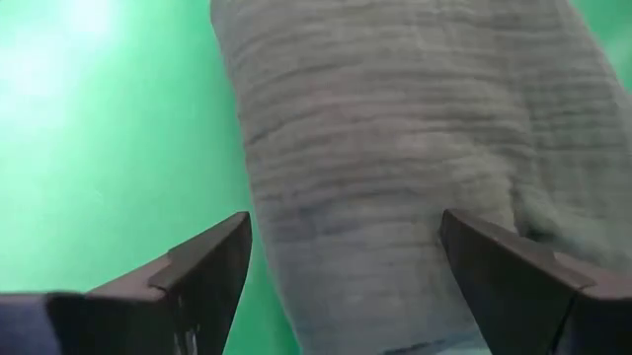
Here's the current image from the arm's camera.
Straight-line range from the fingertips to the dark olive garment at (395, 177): 0.025 m.
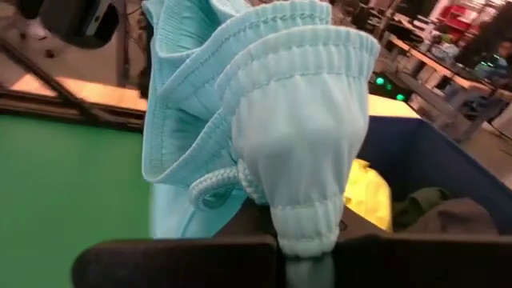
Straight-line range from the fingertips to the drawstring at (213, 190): 0.027 m.
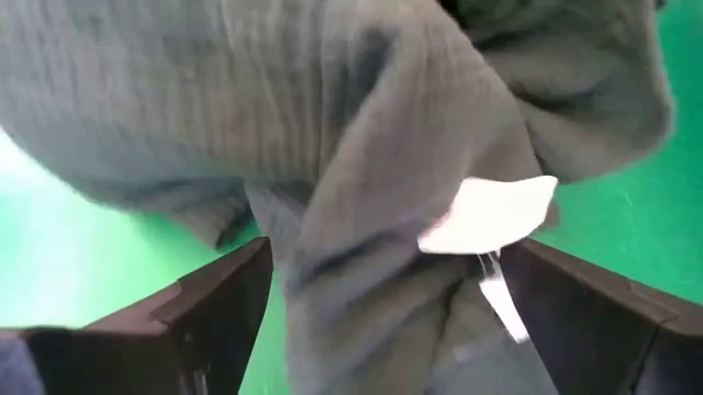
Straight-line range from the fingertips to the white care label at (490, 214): 0.042 m.
